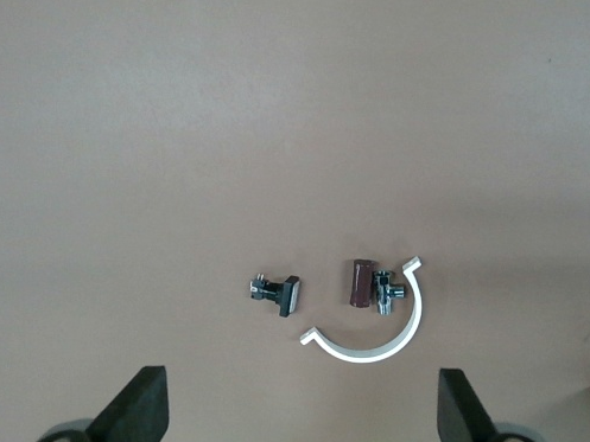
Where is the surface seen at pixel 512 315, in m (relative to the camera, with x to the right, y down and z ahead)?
(0.304, 0.133, 0.620)

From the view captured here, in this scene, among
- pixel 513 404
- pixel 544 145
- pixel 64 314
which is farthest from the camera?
pixel 64 314

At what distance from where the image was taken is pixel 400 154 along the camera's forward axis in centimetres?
59.9

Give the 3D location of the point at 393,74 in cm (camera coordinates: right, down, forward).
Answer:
(12.7, -19.0, 58.2)

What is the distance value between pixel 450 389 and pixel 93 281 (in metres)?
0.642

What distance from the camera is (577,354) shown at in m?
0.620

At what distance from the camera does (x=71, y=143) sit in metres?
0.646

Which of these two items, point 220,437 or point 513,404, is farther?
point 220,437

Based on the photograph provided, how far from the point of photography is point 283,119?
0.609 metres

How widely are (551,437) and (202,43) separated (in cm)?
74.3

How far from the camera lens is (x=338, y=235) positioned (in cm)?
62.8

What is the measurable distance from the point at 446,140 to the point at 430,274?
18.3 centimetres

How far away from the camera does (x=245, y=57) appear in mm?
600

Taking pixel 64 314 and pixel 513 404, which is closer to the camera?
pixel 513 404

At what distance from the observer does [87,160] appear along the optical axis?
64.8 centimetres

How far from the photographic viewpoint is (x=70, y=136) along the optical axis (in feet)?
2.115

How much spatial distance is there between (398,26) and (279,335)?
0.448m

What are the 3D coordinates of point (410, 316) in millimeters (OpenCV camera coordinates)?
(162, 135, 636)

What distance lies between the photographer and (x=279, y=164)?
0.620 metres

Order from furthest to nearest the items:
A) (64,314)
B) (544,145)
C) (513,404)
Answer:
(64,314)
(513,404)
(544,145)

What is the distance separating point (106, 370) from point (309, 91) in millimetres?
502

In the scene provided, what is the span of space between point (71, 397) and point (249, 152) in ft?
1.516

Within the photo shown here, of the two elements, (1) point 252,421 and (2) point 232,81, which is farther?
(1) point 252,421
